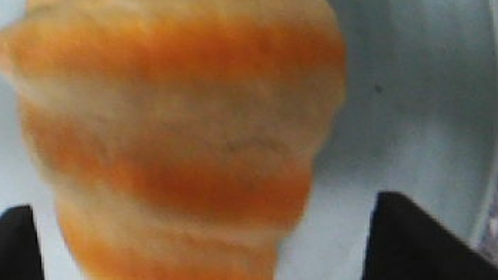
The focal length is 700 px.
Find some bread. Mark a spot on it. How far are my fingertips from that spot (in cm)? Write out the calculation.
Where the fingertips would meet: pixel (213, 252), depth: about 11.7 cm
Bread: pixel (173, 56), depth: about 14.1 cm
Ahead = object depth - fingertip depth = 14.1 - 11.7 = 2.4 cm
Right of the fingertips: about -0.8 cm
Down from the fingertips: about -3.3 cm
Total distance = sqrt(ahead^2 + right^2 + down^2) = sqrt(2.4^2 + (-0.8)^2 + (-3.3)^2) = 4.2 cm
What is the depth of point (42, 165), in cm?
15.5
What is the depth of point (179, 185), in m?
0.15
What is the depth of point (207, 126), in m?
0.14
